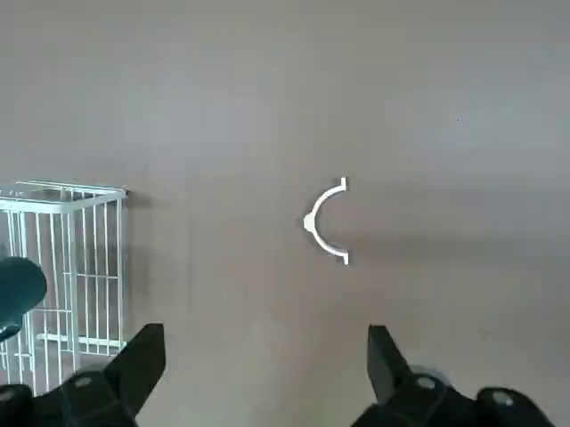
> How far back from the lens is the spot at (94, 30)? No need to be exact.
~55cm
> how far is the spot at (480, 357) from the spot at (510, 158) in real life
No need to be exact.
~36cm
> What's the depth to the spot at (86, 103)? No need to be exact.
~57cm
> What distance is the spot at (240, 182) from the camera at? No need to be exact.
~58cm
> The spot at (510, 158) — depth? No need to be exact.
~57cm
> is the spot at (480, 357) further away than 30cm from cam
Yes
